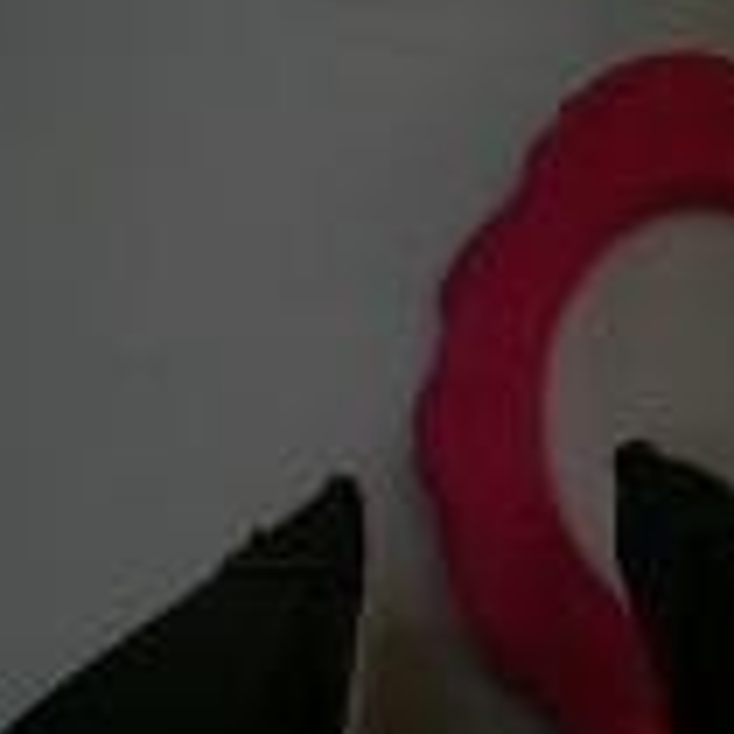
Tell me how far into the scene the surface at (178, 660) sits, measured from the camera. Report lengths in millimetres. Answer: The estimated depth of the surface at (178, 660) from the camera is 98 millimetres.
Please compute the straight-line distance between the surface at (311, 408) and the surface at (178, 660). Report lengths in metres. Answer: Measured point to point, the surface at (311, 408) and the surface at (178, 660) are 0.083 metres apart.
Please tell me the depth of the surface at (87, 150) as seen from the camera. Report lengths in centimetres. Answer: The distance from the camera to the surface at (87, 150) is 19.6 centimetres.
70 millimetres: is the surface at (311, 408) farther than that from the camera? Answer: yep
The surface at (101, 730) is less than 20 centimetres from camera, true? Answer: yep
